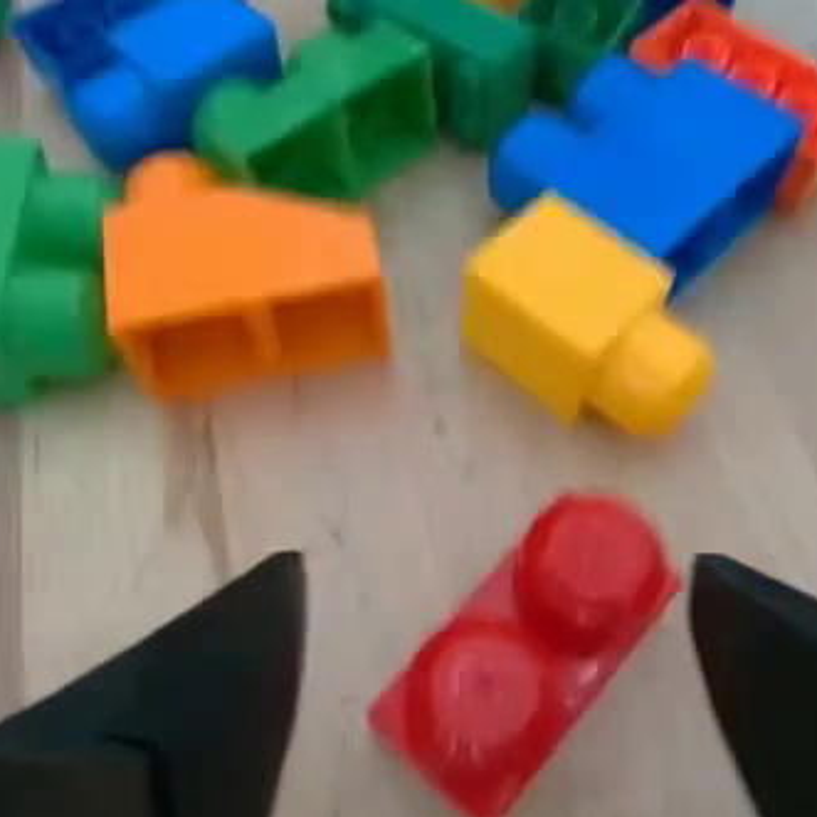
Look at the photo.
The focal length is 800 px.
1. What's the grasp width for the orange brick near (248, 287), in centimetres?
About 6.1 centimetres
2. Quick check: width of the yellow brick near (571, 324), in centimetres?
About 4.0 centimetres
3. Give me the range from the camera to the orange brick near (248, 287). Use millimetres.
About 177 millimetres
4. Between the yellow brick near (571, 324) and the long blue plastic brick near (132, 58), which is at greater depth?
The long blue plastic brick
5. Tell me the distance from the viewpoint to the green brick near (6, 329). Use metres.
About 0.181 metres
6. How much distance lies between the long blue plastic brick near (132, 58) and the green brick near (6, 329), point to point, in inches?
About 3.4 inches
